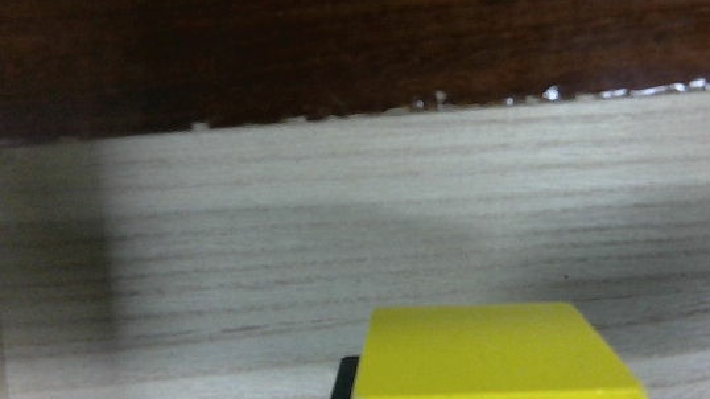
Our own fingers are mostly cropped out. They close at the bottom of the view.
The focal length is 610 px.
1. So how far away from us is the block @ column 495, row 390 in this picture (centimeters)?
around 10.6 centimeters
